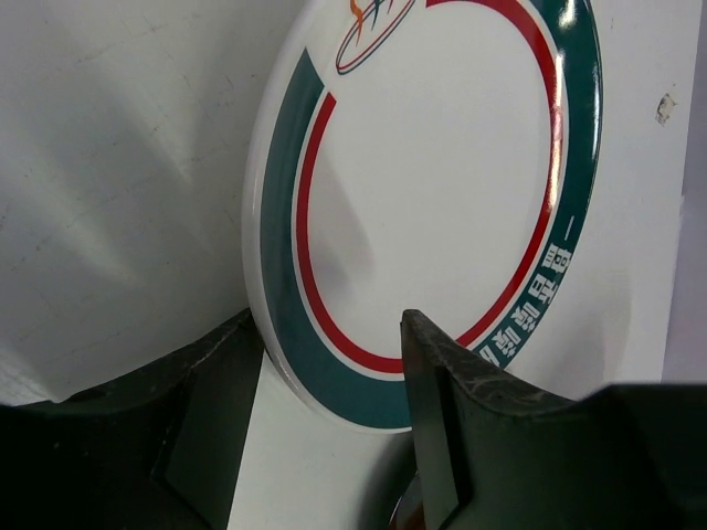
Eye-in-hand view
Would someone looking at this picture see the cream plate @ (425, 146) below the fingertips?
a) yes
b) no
b)
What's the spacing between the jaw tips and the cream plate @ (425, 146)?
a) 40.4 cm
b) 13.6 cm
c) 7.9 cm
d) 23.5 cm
c)
